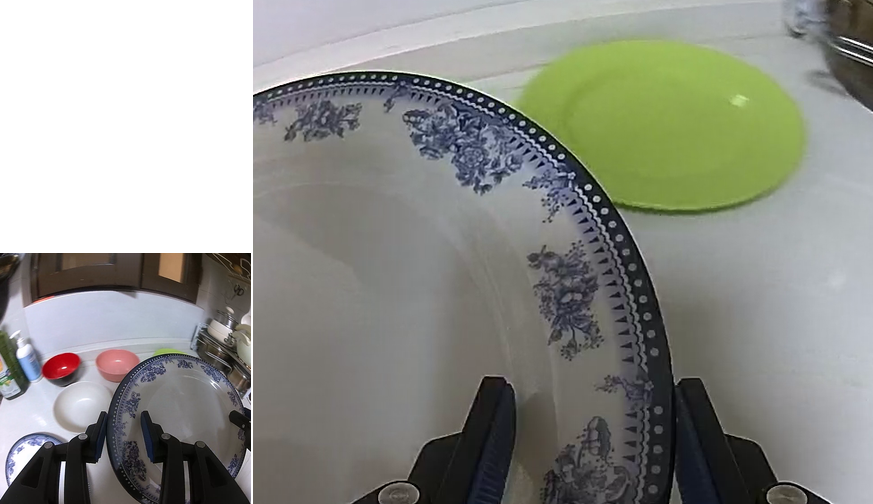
need distance the point at (769,452) to the green plate located at (668,126)
Measure in mm.
Answer:
257 mm
How far does the point at (769,452) lie from the point of view of this shot in mm?
Answer:
239 mm
I'd like to know which is nearer the camera: the point at (872,476) or the green plate located at (668,126).
Answer:
the point at (872,476)
What's the camera's distance to the point at (771,2) in mm?
Answer:
490 mm
In this picture, how far from the camera is the point at (609,274) in mm?
Answer:
128 mm
What depth would a depth sensor at the camera report for the point at (495,71) in mm?
Answer:
472 mm
So is the point at (630,17) further from the camera than 600 mm, would you say? Write 1 for yes and 0 for no.
Answer:
0
